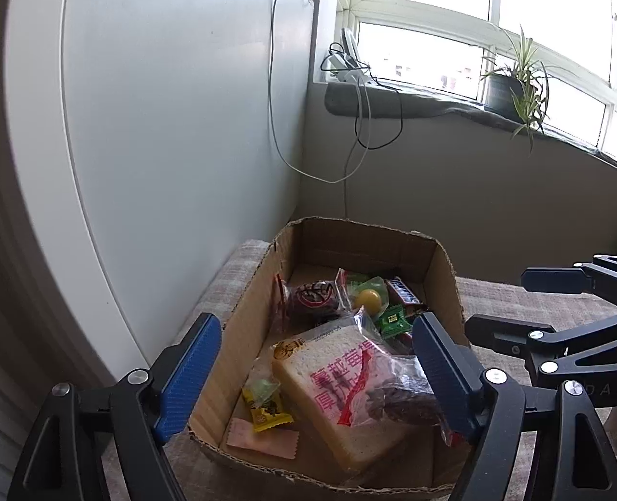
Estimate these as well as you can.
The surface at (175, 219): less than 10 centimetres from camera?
no
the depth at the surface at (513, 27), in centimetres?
approx. 88.6 centimetres
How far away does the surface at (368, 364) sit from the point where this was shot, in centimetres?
approx. 18.2 centimetres
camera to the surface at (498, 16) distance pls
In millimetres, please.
approx. 868 millimetres
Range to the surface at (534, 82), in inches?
approx. 18.1 inches
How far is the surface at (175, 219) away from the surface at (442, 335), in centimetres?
approx. 23.4 centimetres
